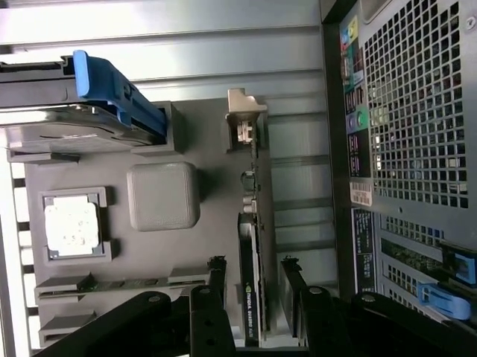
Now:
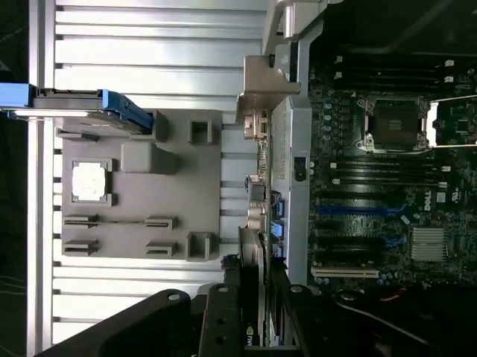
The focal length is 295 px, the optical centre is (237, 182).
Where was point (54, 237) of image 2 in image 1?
[28, 313]
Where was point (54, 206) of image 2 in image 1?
[23, 267]
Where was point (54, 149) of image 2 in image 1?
[14, 180]
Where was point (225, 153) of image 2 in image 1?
[277, 159]
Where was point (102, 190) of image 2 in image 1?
[95, 238]
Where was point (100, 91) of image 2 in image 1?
[70, 61]
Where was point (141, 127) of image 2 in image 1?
[151, 133]
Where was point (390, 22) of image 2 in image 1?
out of view
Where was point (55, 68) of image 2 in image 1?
[2, 52]
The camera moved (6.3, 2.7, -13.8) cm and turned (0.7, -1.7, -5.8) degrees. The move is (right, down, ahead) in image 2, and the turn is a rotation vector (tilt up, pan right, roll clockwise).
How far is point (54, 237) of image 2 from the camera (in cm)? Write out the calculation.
In image 1: (28, 313)
Lens distortion: small
Without the rotation = (28, 313) rotated by (-0.7, 1.7, 5.8) degrees = (28, 293)
Shift in y = 293 - 237 = 56 px
Pixels from centre = 293 - 182 = 111 px
Depth = (focal length · move down - pixels from centre · move ahead) / shift = (295 · 2.7 - 111 · (-13.8)) / 56 = (796.5 - (-1531.8)) / 56 = 2328.3 / 56 = 41.6 cm
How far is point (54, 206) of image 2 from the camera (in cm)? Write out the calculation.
In image 1: (23, 267)
Lens distortion: small
Without the rotation = (23, 267) rotated by (-0.7, 1.7, 5.8) degrees = (28, 248)
Shift in y = 248 - 206 = 42 px
Pixels from centre = 248 - 182 = 66 px
Depth = (focal length · move down - pixels from centre · move ahead) / shift = (295 · 2.7 - 66 · (-13.8)) / 42 = (796.5 - (-910.8)) / 42 = 1707.3 / 42 = 40.6 cm
